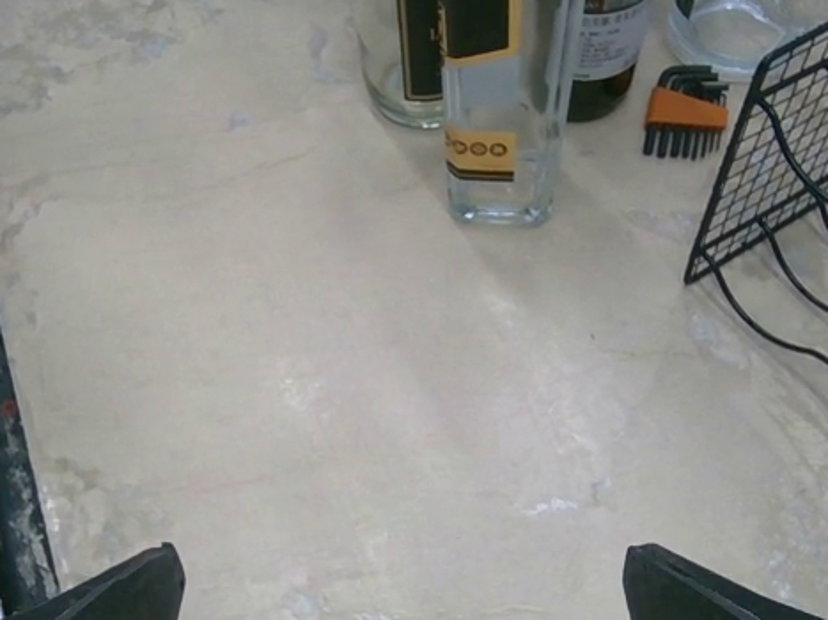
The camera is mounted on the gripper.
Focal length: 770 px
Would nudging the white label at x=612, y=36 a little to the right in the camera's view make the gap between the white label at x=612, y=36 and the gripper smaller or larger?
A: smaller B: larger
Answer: B: larger
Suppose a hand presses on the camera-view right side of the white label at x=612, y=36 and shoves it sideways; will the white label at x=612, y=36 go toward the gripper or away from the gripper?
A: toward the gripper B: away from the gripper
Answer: A: toward the gripper
